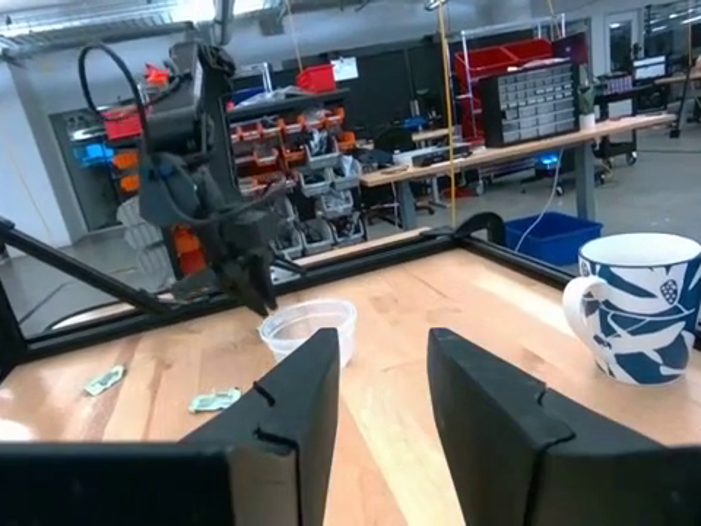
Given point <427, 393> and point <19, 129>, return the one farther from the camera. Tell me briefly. Seen from the camera, of point <427, 393> and point <19, 129> the further one is point <19, 129>.
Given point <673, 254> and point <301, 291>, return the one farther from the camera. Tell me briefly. Seen from the camera, of point <673, 254> and point <301, 291> the further one is point <301, 291>.
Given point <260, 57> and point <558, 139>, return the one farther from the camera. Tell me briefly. Seen from the camera, of point <260, 57> and point <558, 139> the further one is point <260, 57>.
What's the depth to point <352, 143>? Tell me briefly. In camera coordinates, point <352, 143> has a depth of 2.21 metres.
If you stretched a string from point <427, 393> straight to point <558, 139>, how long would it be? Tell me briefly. The distance of point <427, 393> from point <558, 139> is about 2.26 metres.
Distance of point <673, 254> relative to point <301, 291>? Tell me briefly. Going straight from point <301, 291> to point <673, 254> covers 0.50 metres.
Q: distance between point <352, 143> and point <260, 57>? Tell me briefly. Point <260, 57> lies at a distance from point <352, 143> of about 2.93 metres.
